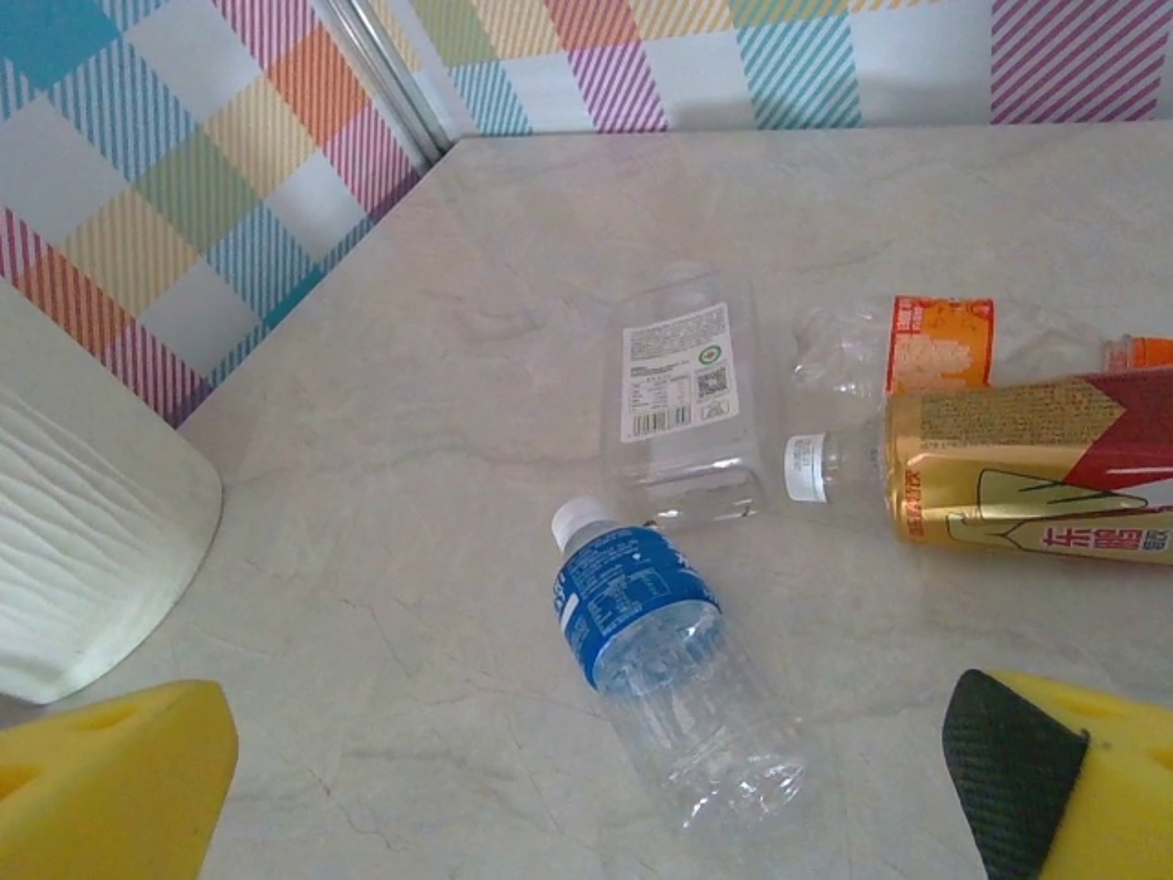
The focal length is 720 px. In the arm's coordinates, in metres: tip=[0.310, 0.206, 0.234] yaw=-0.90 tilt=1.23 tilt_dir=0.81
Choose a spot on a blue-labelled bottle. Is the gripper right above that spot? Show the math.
Blue-labelled bottle: pixel (710, 741)
Going straight down, the gripper lands: below the image
Gap right in the image ~ -0.031 m
Gap up in the image ~ 0.075 m
Image right, in the arm's axes = (cos(yaw), sin(yaw)) = (cos(-0.90), sin(-0.90)) = (0.622, -0.783)
Image up, in the arm's axes = (-sin(yaw), cos(yaw)) = (0.783, 0.622)
Move = gap right * image right + gap up * image up = -0.031 * (0.622, -0.783) + 0.075 * (0.783, 0.622) = (0.039, 0.071) m
New position = tip + move = (0.310, 0.206) + (0.039, 0.071) = (0.349, 0.277) m
Length of the move = sqrt(0.039**2 + 0.071**2) = 0.081 m
Lined up (within 0.02 m)? 0.081 >= 0.02, so no
